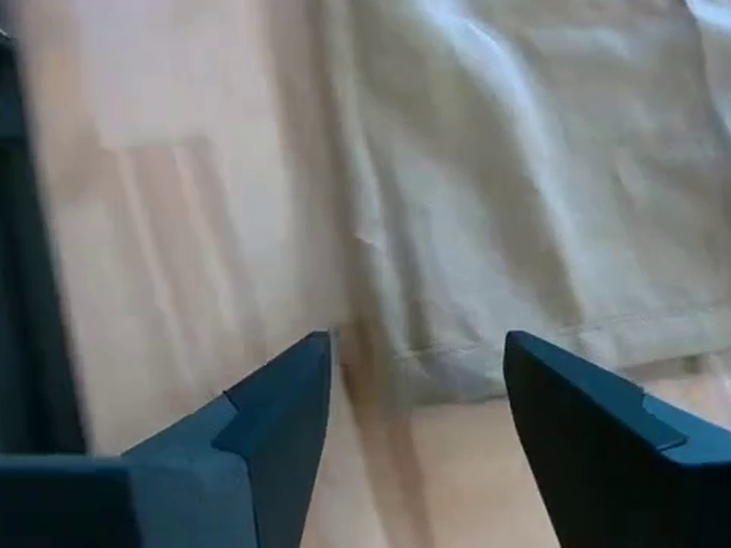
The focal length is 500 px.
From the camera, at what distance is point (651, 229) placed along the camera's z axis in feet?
0.475

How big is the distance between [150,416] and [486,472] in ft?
0.282

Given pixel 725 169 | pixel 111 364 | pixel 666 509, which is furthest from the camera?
pixel 725 169

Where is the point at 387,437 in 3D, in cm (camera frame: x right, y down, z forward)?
(0.6, 4.2, 12.7)

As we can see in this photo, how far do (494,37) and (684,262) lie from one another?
0.089 m

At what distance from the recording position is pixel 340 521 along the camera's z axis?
122mm

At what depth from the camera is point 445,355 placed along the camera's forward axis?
0.128 m

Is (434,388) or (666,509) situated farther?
(434,388)

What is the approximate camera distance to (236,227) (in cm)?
13.2

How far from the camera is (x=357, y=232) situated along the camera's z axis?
134 millimetres

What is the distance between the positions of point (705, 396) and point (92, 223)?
0.575 ft

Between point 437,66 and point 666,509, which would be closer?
point 666,509

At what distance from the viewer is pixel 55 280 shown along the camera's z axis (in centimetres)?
12.4

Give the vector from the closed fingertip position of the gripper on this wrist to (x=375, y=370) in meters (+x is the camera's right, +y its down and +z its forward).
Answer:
(-0.013, 0.006, 0.020)

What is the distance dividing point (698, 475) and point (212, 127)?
13.1 centimetres

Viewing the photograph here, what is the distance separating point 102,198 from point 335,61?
0.073 metres

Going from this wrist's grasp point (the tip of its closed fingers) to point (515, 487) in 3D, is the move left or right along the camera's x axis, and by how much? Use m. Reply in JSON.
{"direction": "right", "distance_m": 0.024}

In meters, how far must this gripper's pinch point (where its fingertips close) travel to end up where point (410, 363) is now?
0.019

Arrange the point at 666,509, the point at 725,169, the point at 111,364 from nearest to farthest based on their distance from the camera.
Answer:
the point at 666,509, the point at 111,364, the point at 725,169

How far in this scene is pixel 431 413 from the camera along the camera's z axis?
0.129 meters

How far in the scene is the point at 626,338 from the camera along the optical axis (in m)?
0.137

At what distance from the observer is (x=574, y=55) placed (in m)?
0.149

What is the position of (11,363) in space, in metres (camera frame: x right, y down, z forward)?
(-0.082, 0.021, 0.118)

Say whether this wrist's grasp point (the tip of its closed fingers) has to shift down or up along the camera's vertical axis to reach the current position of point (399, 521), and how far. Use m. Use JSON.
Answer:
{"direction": "down", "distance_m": 0.043}

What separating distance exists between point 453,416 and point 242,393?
0.072 metres

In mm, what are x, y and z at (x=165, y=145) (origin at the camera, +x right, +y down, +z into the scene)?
(-53, -34, 134)

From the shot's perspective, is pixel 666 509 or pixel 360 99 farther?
pixel 360 99
